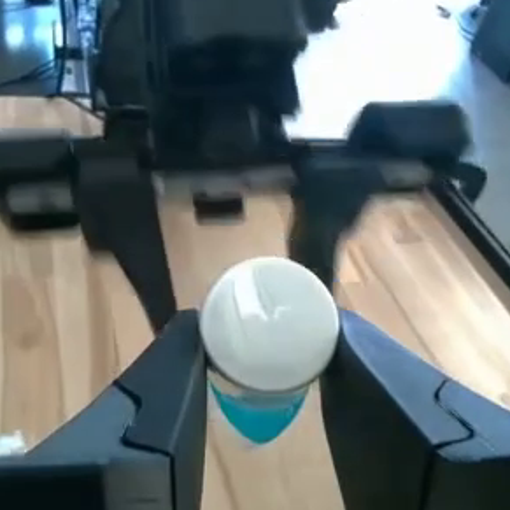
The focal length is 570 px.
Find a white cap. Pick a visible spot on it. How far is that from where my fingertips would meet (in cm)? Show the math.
Where the fingertips would meet: at (272, 338), depth: about 10.9 cm
White cap: at (269, 309), depth: about 9.3 cm
Forward = object depth - fingertip depth = 9.3 - 10.9 = -1.6 cm
Right of the fingertips: about -0.2 cm
Down from the fingertips: about -0.7 cm
Straight-line distance = sqrt(forward^2 + right^2 + down^2) = sqrt((-1.6)^2 + (-0.2)^2 + (-0.7)^2) = 1.8 cm
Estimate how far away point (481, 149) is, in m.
2.483
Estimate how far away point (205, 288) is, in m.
0.509
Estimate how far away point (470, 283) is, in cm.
57.3
